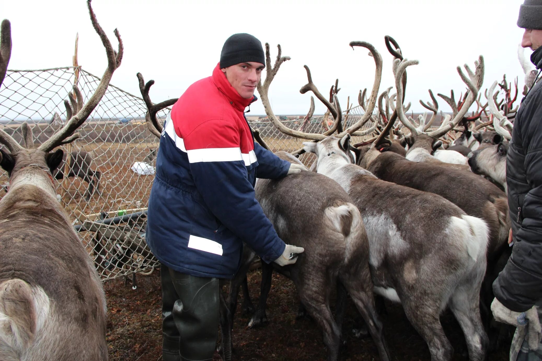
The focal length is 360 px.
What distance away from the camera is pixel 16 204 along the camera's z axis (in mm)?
2355

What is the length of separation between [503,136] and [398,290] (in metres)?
3.11

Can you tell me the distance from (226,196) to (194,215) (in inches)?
9.7

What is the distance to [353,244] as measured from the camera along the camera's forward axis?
8.05 feet

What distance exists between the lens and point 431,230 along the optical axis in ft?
7.90

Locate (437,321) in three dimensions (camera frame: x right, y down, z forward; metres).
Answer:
(1.11, 0.94, 2.37)

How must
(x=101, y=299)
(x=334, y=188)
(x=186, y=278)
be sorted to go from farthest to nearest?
(x=334, y=188)
(x=101, y=299)
(x=186, y=278)

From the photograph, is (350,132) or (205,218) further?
(350,132)

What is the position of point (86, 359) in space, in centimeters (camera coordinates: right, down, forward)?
(-88, 85, 169)

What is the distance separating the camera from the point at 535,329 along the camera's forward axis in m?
1.50

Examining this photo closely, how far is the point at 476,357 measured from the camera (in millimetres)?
2350

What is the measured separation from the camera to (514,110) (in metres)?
9.38

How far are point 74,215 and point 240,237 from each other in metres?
2.68

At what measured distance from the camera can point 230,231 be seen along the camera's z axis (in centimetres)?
200

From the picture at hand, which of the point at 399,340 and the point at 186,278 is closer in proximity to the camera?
the point at 186,278

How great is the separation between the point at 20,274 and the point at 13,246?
23 cm

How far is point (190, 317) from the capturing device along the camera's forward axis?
75.5 inches

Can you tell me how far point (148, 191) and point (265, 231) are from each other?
13.3ft

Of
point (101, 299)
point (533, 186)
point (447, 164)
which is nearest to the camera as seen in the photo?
point (533, 186)

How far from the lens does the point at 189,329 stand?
192 centimetres

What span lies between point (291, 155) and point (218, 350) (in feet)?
6.98

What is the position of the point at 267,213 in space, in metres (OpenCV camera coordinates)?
(-0.03, 0.27, 2.89)

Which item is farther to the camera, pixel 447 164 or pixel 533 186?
pixel 447 164
